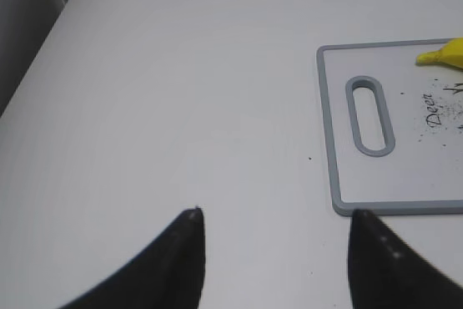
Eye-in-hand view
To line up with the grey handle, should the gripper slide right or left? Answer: right
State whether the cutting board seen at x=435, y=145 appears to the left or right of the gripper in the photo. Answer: right
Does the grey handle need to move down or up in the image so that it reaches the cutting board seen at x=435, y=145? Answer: down
